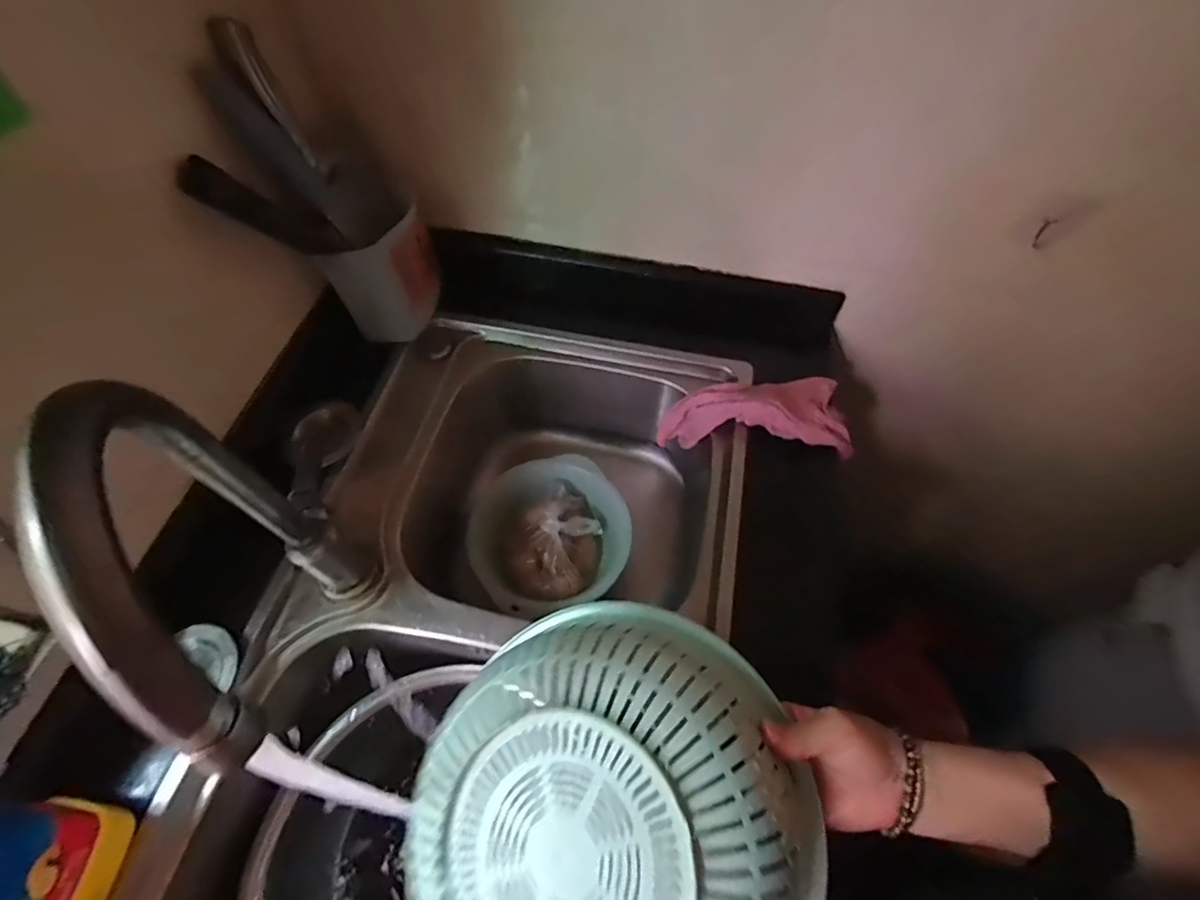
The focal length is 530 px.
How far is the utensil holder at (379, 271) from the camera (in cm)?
61.9
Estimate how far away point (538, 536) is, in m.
0.632
